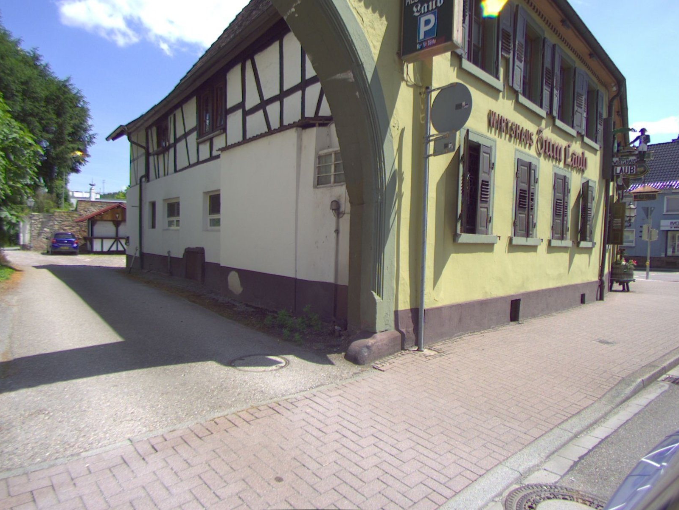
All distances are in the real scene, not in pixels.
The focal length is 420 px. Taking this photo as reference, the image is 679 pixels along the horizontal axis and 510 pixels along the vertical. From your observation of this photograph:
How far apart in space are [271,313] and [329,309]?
1.32 m

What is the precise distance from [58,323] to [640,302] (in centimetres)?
1322

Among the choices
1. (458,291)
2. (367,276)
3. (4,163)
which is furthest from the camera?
(4,163)

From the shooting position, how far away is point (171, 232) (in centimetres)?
1283

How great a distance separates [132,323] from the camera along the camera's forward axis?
623 cm

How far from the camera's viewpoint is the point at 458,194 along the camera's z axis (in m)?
6.30

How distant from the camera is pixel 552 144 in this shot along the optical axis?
894 centimetres

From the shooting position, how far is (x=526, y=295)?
26.9 feet

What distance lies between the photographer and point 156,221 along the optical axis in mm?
13930

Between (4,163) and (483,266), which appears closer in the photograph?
(483,266)

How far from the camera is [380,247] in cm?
522

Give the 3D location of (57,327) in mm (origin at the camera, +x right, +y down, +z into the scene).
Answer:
(-4034, 993, 5827)

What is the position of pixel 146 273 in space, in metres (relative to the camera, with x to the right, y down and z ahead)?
(-6.26, 0.57, 13.30)

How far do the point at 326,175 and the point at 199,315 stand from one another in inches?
122

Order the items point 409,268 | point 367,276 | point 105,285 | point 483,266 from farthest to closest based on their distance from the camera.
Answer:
point 105,285
point 483,266
point 409,268
point 367,276

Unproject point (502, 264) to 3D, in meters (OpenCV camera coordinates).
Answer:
(2.82, 0.15, 7.48)

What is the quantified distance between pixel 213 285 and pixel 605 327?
327 inches

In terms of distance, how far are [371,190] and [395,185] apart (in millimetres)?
340

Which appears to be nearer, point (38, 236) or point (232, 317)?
point (232, 317)

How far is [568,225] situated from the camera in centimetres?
986

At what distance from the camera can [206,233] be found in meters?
10.8

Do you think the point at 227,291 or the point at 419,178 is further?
the point at 227,291

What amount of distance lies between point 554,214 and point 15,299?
1098cm
